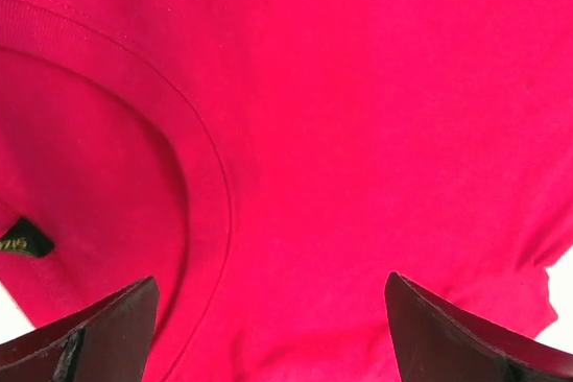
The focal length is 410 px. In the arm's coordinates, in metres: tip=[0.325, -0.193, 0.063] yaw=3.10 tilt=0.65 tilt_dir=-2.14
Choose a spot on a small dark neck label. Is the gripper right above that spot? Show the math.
Small dark neck label: pixel (19, 237)
Spot straight below the gripper: (232, 243)
Error right in the image ≈ -0.087 m
Error up in the image ≈ 0.014 m
Image right, in the arm's axes = (cos(yaw), sin(yaw)) = (cos(3.10), sin(3.10)) = (-0.999, 0.042)
Image up, in the arm's axes = (-sin(yaw), cos(yaw)) = (-0.042, -0.999)
Move = error right * image right + error up * image up = -0.087 * (-0.999, 0.042) + 0.014 * (-0.042, -0.999) = (0.086, -0.018) m
Target = tip + move = (0.325, -0.193) + (0.086, -0.018) = (0.411, -0.211) m
Distance to move = sqrt(0.086^2 + (-0.018)^2) = 0.088 m
Lined up (within 0.02 m)? 0.088 >= 0.02, so no
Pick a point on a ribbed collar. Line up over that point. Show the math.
Ribbed collar: pixel (211, 192)
Spot straight below the gripper: (232, 243)
Error right in the image ≈ -0.009 m
Error up in the image ≈ 0.026 m
Image right, in the arm's axes = (cos(yaw), sin(yaw)) = (cos(3.10), sin(3.10)) = (-0.999, 0.042)
Image up, in the arm's axes = (-sin(yaw), cos(yaw)) = (-0.042, -0.999)
Move = error right * image right + error up * image up = -0.009 * (-0.999, 0.042) + 0.026 * (-0.042, -0.999) = (0.008, -0.026) m
Target = tip + move = (0.325, -0.193) + (0.008, -0.026) = (0.333, -0.219) m
Distance to move = sqrt(0.008^2 + (-0.026)^2) = 0.027 m
Lined up before the move (within 0.02 m)? 0.027 >= 0.02, so no
